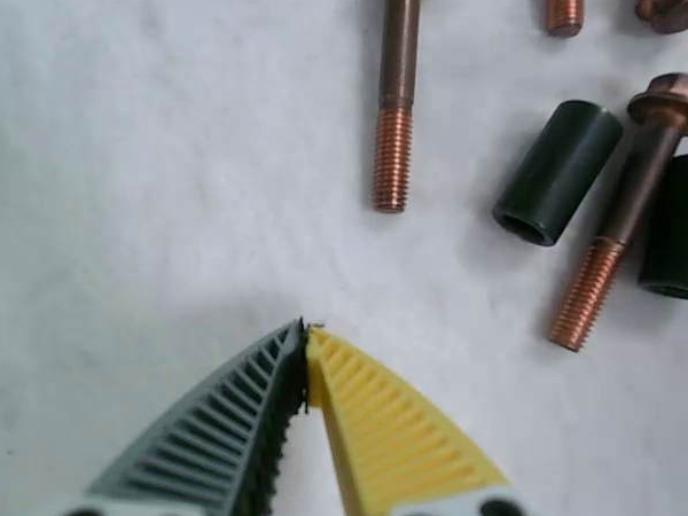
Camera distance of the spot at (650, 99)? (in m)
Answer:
About 0.134m.
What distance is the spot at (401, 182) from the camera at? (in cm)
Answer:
It's about 13.9cm away.
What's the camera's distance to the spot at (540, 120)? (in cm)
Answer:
Estimated at 14.6cm.
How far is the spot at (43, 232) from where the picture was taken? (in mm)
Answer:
Its depth is about 149mm.
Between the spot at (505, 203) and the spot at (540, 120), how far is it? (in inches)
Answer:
Just about 1.2in.
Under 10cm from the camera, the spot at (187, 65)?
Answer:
nope
